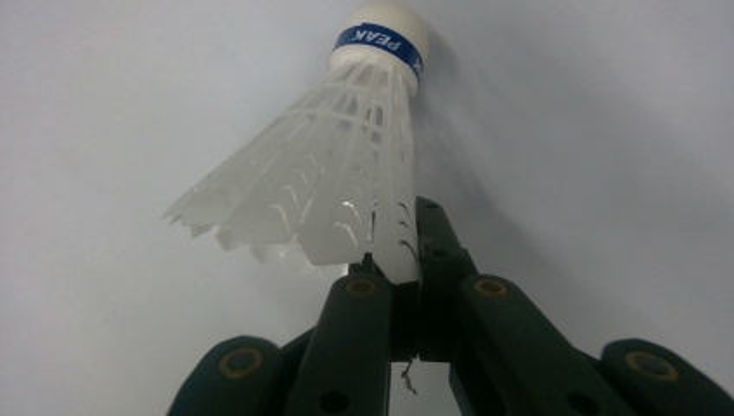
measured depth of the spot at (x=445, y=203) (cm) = 12
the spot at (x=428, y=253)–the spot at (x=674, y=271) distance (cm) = 10
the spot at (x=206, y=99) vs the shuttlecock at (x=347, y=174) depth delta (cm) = 5
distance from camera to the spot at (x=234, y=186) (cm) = 7
